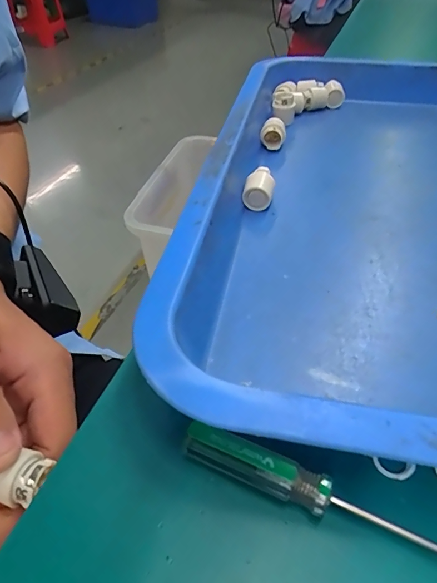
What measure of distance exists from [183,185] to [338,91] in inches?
32.27

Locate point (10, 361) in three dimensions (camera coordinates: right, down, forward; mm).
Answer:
(-95, 32, 188)

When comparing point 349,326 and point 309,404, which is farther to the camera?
point 349,326

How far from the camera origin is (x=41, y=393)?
0.185 metres

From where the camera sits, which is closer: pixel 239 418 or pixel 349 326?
pixel 239 418

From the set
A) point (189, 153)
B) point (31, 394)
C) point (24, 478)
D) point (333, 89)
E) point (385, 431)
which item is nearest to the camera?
point (385, 431)

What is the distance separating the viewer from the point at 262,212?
0.944ft

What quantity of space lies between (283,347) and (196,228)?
0.247 feet

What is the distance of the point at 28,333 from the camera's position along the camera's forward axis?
19.9 cm

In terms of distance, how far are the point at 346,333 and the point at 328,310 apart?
15 millimetres

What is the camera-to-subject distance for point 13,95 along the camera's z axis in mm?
339

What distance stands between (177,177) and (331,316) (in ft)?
3.471

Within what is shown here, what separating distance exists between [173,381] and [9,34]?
0.978ft

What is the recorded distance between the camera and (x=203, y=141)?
117.2cm

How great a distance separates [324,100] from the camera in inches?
16.48

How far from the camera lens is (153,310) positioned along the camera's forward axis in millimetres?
169

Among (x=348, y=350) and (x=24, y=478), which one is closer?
(x=24, y=478)

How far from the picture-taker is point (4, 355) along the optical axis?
188 mm

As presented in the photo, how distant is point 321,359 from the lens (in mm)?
192

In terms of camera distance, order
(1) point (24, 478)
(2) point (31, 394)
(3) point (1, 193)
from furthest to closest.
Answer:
(3) point (1, 193) > (2) point (31, 394) > (1) point (24, 478)

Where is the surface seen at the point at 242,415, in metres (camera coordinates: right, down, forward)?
(0.008, 0.041, 0.136)

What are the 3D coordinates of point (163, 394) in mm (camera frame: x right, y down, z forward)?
(-19, 36, 144)

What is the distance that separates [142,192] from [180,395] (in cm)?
92.9
